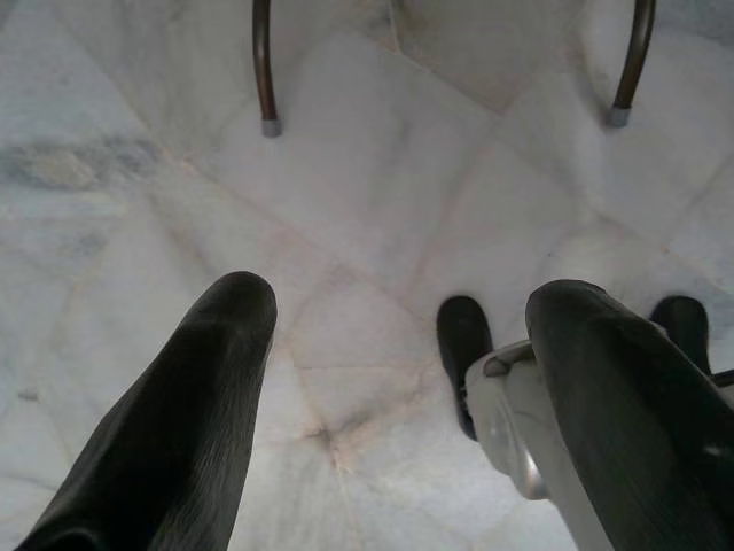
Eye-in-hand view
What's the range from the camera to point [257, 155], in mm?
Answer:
654
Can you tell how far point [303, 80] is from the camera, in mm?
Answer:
653
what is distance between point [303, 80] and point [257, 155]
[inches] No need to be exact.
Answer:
5
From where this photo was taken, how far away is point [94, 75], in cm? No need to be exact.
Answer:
69
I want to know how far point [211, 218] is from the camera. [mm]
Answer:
660
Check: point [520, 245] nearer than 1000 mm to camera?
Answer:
yes
